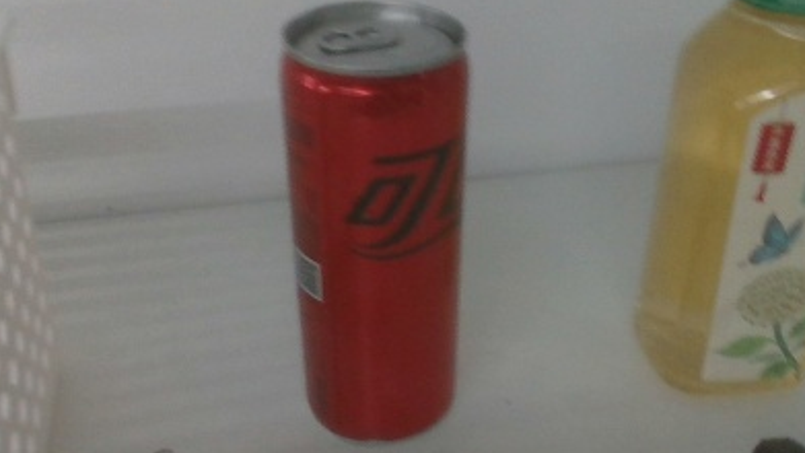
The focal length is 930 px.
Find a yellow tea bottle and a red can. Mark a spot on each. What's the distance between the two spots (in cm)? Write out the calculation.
Yellow tea bottle: pixel (785, 75), depth ~ 28.1 cm
Red can: pixel (373, 85), depth ~ 24.8 cm
Difference across the image ~ 12.2 cm
Depth difference = 28.1 - 24.8 = 3.3 cm
Straight-line distance = sqrt(difference across the image**2 + depth difference**2) = sqrt(12.2**2 + 3.3**2) = 12.6 cm
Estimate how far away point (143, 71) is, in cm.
43.6
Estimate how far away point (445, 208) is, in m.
0.282
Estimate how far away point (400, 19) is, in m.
0.280
